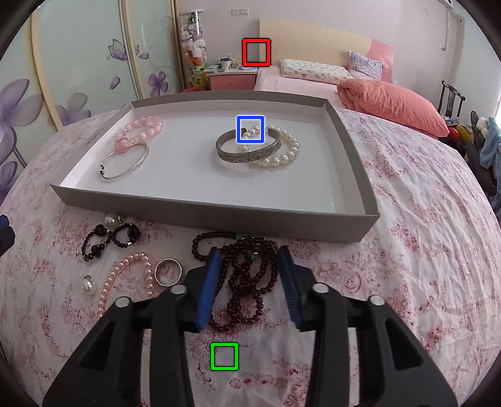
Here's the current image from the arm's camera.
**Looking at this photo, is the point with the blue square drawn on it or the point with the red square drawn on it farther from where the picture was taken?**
point with the red square drawn on it

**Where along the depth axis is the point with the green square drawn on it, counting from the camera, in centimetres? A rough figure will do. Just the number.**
8

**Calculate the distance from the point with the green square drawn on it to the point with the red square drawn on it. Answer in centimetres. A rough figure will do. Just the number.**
218

